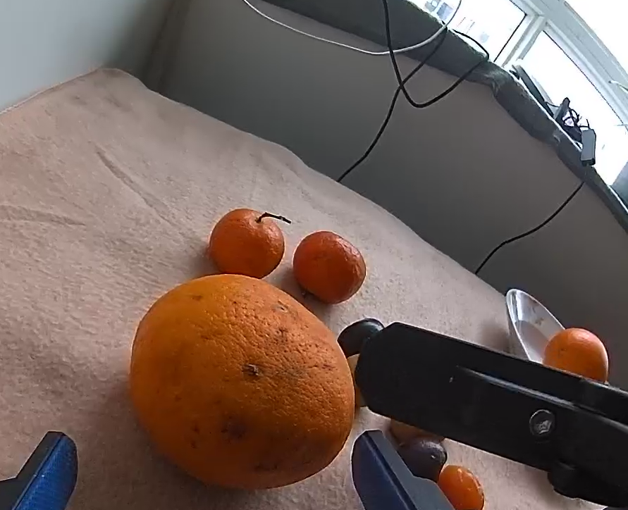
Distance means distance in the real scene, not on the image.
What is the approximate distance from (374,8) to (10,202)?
413 mm

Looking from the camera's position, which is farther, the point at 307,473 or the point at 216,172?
the point at 216,172

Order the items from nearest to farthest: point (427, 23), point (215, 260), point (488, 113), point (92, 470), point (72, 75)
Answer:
point (92, 470) → point (215, 260) → point (72, 75) → point (427, 23) → point (488, 113)

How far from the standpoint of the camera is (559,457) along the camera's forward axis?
0.061 metres

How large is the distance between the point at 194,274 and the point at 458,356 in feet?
0.481

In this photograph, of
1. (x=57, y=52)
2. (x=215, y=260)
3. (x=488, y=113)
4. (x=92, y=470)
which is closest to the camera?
(x=92, y=470)

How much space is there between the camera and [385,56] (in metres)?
0.447

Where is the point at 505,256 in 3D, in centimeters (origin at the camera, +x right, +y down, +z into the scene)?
(27.5, -0.6, 57.8)

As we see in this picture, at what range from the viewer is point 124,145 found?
24.5 cm

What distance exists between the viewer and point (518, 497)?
8.46 inches

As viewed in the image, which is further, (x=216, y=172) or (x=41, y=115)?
(x=216, y=172)

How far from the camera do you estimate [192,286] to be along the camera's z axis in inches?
4.95

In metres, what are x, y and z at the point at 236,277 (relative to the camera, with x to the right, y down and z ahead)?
(-0.024, 0.007, 0.133)

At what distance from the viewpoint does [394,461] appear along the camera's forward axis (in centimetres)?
9.6

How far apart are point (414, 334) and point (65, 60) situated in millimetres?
295

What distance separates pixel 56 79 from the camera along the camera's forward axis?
0.251 metres

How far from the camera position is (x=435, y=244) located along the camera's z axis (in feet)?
1.862

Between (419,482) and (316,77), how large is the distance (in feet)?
1.476

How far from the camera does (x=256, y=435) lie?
10.1 centimetres

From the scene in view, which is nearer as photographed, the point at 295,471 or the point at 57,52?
the point at 295,471

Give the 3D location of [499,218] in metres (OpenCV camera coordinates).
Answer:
(0.252, -0.055, 0.548)

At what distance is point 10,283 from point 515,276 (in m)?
0.622

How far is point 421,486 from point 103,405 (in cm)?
10.1
